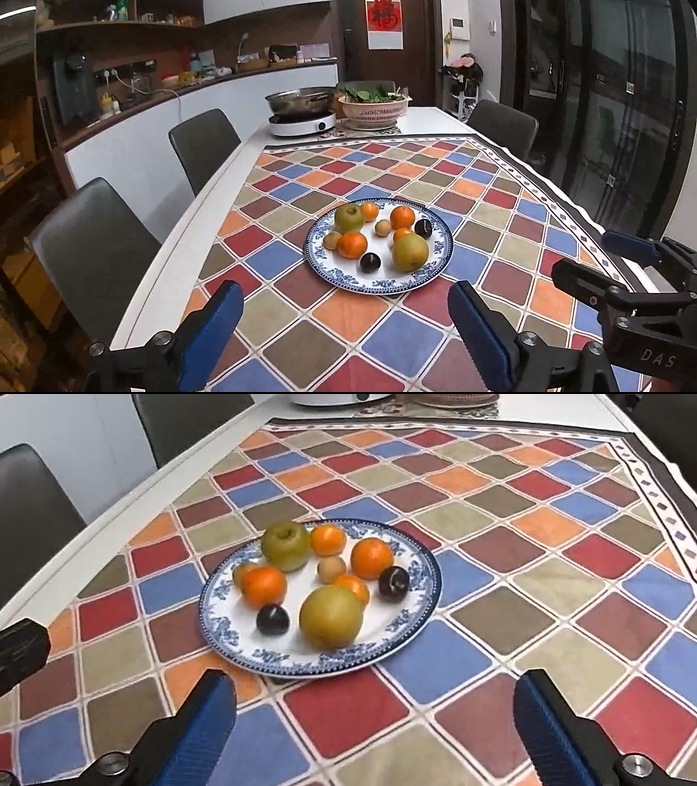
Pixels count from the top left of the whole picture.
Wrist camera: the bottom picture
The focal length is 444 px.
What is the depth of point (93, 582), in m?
0.435
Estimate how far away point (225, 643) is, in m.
0.332
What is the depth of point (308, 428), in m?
0.804
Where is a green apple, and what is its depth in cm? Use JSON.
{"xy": [286, 543], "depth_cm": 39.9}
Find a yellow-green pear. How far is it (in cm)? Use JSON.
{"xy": [330, 617], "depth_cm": 31.7}
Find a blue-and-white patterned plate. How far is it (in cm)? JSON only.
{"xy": [225, 626], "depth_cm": 35.2}
